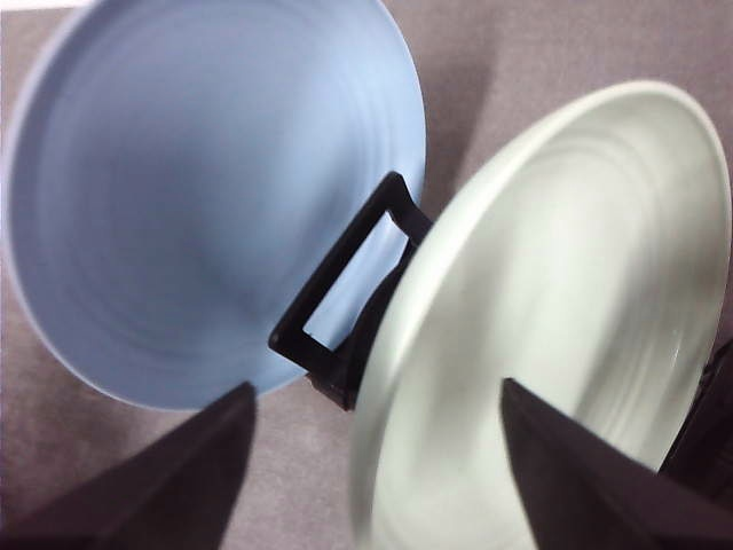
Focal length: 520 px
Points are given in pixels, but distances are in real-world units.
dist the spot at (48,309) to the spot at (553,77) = 32 cm.
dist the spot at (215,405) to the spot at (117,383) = 12 cm.
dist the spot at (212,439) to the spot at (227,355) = 17 cm.
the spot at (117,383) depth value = 21 cm.
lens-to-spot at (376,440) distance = 11 cm.
